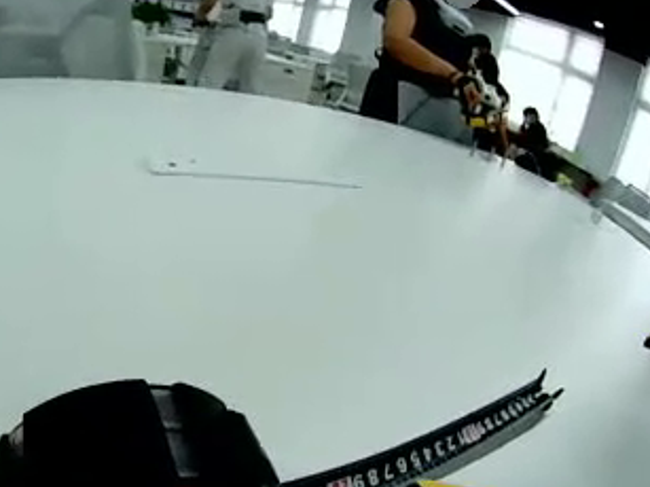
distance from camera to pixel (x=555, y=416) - 30.3cm
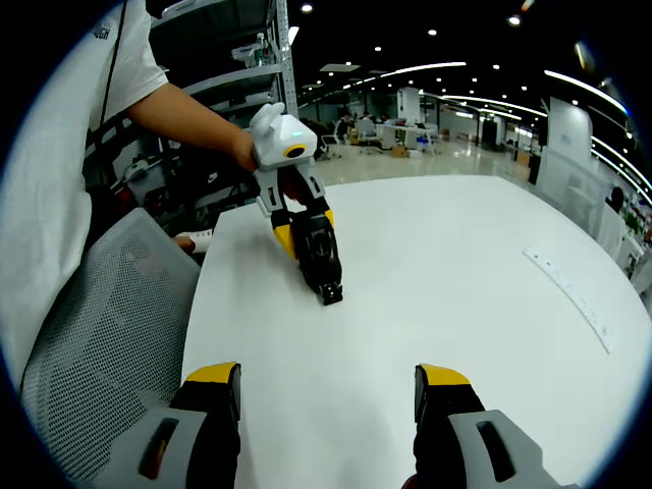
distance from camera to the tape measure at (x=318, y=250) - 25.2cm
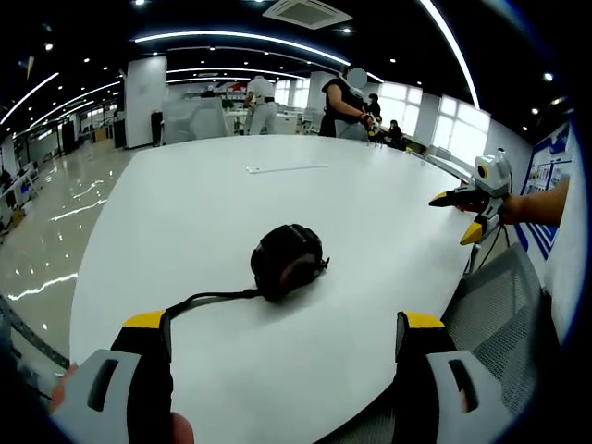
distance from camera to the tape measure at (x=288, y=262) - 19.9cm
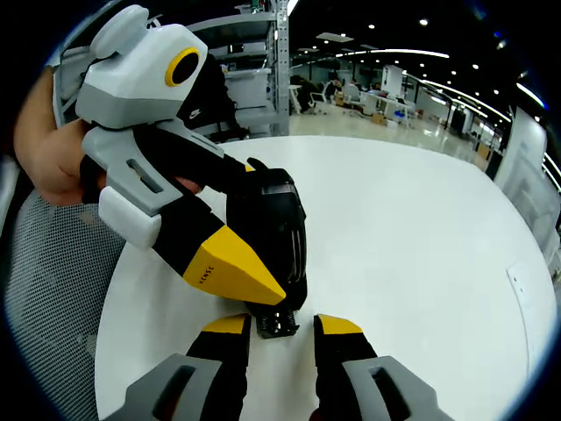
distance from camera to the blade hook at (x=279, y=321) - 12.0cm
